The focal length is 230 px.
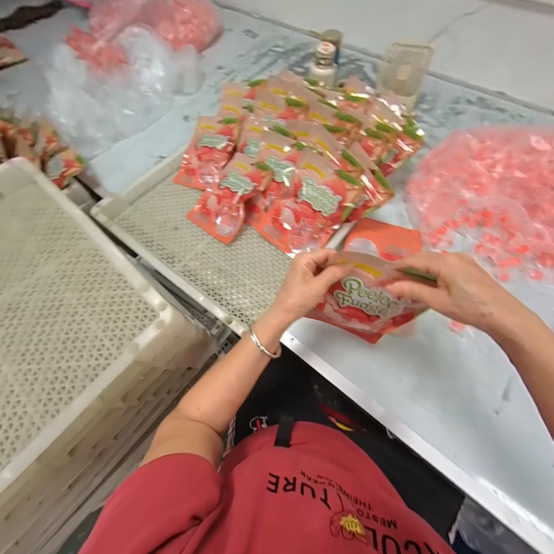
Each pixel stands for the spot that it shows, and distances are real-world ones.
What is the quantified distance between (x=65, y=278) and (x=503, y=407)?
0.80 meters

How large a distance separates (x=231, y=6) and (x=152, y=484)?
1.80m

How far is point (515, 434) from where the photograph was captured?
403 mm

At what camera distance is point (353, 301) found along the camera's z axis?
0.34m

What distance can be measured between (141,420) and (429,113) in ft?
3.87

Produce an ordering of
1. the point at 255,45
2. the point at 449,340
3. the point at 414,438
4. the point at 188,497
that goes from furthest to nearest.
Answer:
1. the point at 255,45
2. the point at 449,340
3. the point at 414,438
4. the point at 188,497

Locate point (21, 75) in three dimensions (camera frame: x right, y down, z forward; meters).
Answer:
(-1.115, -0.881, 1.020)

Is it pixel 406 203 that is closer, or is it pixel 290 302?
pixel 290 302

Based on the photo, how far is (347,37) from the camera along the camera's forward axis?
96.5cm

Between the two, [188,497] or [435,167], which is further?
[435,167]

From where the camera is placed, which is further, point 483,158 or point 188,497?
point 483,158

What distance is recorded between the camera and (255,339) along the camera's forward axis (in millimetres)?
309

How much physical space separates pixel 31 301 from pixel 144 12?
49.10 inches

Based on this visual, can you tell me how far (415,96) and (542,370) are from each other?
2.848ft

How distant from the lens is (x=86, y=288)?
0.39 metres

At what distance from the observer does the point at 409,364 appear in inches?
18.00

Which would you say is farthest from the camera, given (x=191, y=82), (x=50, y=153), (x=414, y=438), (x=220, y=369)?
(x=191, y=82)

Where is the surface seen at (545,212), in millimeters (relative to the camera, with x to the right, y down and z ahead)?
(579, -139, 503)

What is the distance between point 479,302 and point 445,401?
31.7 centimetres

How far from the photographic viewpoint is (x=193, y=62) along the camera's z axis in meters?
0.84

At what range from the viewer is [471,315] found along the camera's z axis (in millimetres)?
227

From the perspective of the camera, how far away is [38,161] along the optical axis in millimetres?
624

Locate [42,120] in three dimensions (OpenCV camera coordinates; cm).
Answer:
(-70.2, -46.7, 69.8)
